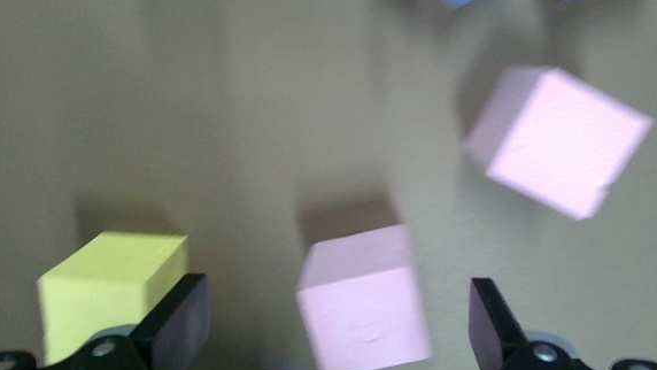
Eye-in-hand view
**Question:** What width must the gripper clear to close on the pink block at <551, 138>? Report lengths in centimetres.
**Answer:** Approx. 8.3 centimetres.

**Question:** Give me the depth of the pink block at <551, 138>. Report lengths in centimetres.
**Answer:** Approx. 22.5 centimetres.

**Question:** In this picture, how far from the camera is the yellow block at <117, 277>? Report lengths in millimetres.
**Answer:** Approx. 252 millimetres.

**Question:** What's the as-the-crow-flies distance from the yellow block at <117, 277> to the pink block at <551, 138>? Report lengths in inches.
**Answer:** Approx. 9.9 inches.

